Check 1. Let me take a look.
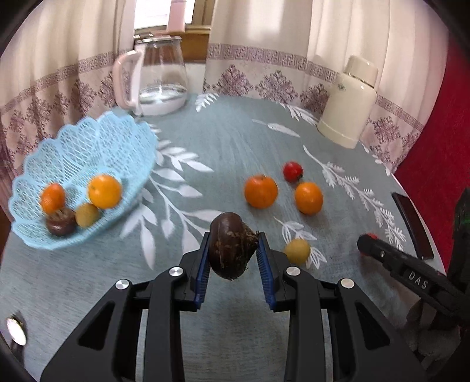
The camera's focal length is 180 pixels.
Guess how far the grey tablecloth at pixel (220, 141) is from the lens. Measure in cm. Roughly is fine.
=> 30
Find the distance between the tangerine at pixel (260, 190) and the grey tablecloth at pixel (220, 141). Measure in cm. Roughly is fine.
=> 15
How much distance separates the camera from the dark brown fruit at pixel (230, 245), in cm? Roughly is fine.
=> 10
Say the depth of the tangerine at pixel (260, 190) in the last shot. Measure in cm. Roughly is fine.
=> 19
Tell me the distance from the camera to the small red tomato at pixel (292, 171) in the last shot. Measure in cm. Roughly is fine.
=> 24
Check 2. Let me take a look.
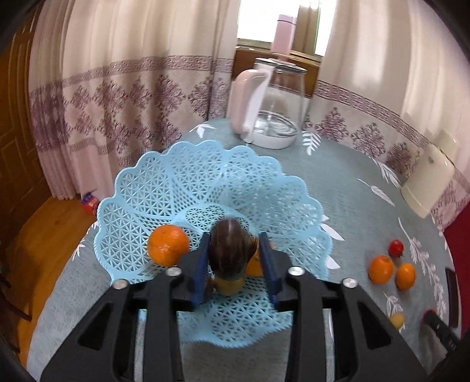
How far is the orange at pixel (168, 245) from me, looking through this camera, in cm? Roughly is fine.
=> 14
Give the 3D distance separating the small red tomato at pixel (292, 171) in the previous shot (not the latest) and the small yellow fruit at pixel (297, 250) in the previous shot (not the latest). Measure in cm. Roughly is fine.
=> 12
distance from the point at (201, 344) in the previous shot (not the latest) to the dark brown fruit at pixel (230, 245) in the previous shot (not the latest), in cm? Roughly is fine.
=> 9
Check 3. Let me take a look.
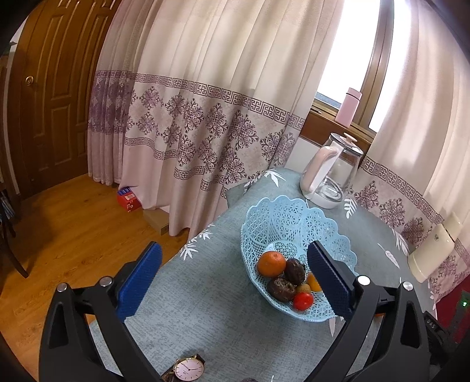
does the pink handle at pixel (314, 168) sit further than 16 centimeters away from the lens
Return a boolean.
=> True
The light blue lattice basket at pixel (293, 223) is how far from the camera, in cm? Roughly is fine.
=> 32
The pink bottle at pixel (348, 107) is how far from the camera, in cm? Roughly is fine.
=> 53
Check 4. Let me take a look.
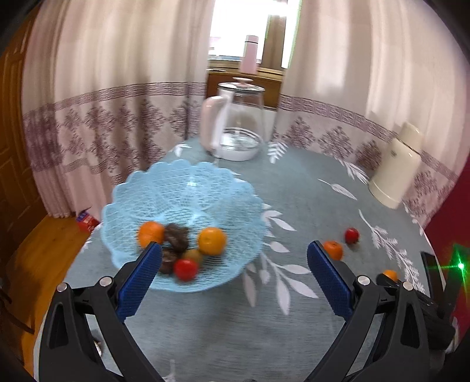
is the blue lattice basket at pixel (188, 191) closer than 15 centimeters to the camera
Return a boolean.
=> False
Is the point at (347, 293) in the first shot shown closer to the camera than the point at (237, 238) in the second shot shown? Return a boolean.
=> True
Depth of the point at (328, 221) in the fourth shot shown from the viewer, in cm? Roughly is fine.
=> 31
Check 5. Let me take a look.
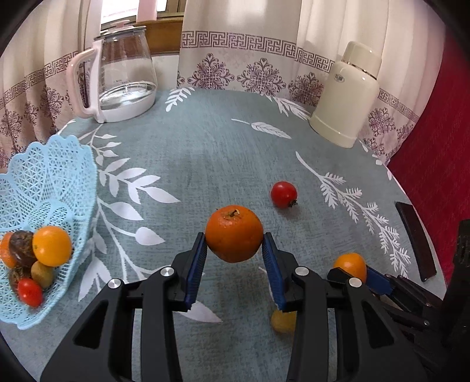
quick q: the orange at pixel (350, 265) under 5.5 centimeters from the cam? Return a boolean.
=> False
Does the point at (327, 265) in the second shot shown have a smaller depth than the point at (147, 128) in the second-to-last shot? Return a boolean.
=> True
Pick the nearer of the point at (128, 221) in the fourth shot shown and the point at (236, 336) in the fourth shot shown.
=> point at (236, 336) in the fourth shot shown
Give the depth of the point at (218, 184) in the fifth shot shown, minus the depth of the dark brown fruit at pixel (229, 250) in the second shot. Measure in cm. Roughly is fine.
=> 11
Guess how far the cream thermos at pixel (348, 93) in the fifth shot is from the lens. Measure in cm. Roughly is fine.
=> 27
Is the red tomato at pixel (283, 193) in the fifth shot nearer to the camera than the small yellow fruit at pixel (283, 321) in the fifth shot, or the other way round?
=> small yellow fruit
